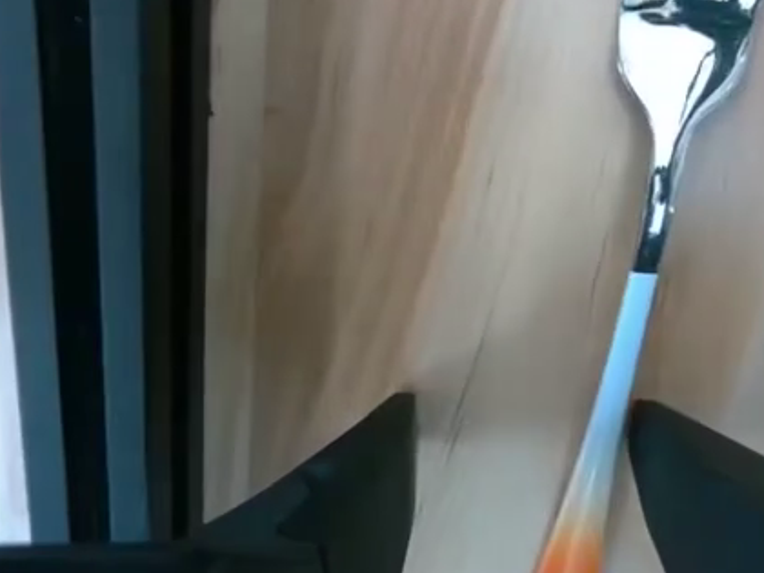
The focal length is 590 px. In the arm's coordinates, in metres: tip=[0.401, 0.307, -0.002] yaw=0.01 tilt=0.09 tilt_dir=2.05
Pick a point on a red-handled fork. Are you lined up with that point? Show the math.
Red-handled fork: at (648, 281)
Spot straight below the gripper: (527, 423)
Offset right in the image ≈ 0.019 m
Offset up in the image ≈ 0.028 m
Image right, in the arm's axes = (cos(yaw), sin(yaw)) = (cos(0.01), sin(0.01)) = (1.000, 0.010)
Image up, in the arm's axes = (-sin(yaw), cos(yaw)) = (-0.010, 1.000)
Move = offset right × image right + offset up × image up = 0.019 × (1.000, 0.010) + 0.028 × (-0.010, 1.000) = (0.019, 0.028) m
Goal = tip + move = (0.401, 0.307) + (0.019, 0.028) = (0.420, 0.335) m
Length of the move = √(0.019² + 0.028²) = 0.034 m
Lined up (within 0.02 m)? 0.034 ≥ 0.02, so no
